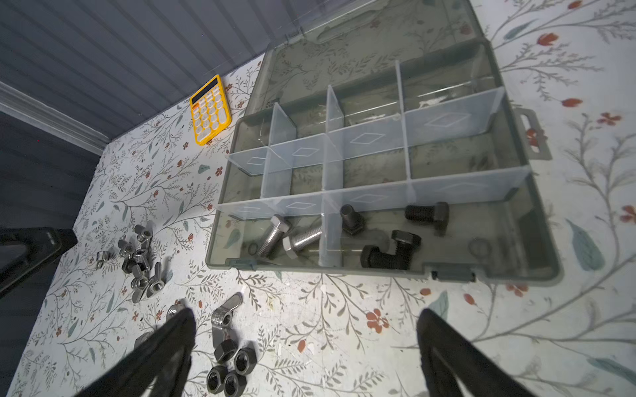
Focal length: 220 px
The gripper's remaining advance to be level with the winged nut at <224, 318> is 0.110 m.
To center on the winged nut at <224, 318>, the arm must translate left.
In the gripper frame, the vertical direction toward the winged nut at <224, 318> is down.
